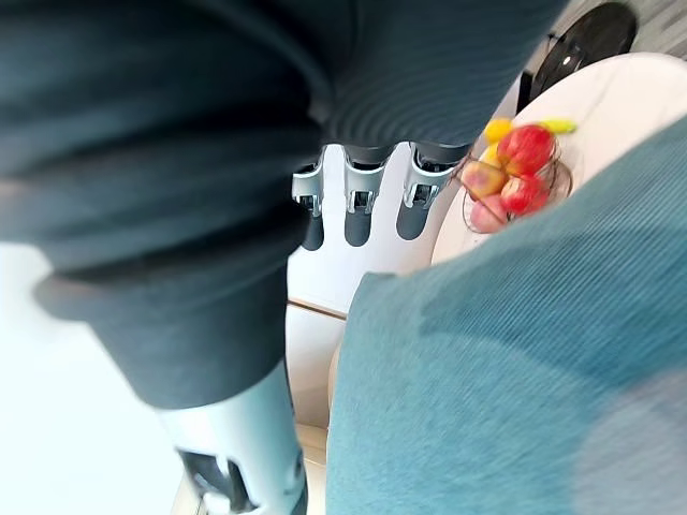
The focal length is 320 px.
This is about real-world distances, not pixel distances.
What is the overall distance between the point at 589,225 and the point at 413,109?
0.328 ft

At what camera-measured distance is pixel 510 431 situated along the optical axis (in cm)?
14.4

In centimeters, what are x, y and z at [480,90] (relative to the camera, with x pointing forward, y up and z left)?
(7.1, 4.0, -3.2)

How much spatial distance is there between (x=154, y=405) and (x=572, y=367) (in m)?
0.142

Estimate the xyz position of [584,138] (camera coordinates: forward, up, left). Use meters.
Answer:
(0.515, 0.212, -0.395)

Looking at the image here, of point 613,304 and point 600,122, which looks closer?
point 613,304

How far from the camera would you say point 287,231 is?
0.062 m

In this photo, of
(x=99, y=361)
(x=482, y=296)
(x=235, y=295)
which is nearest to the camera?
(x=235, y=295)

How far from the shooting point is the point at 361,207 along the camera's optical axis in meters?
0.168

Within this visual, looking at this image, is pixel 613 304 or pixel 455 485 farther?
pixel 455 485

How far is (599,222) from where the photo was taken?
0.125 metres

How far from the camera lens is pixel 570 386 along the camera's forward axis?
0.127 metres

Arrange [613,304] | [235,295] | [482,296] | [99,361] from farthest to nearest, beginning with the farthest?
[99,361], [482,296], [613,304], [235,295]

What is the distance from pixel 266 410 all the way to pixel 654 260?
132 millimetres

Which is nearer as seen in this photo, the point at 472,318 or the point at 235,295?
the point at 235,295

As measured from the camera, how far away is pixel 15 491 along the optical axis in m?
0.654

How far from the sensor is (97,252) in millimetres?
52

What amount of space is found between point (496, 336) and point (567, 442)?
0.157 feet

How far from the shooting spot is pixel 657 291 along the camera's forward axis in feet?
0.352

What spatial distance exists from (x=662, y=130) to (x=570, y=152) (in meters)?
0.511

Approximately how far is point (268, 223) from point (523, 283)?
0.131 metres

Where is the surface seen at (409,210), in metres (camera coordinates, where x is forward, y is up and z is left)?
(0.170, 0.032, -0.039)

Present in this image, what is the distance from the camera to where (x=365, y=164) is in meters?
0.136
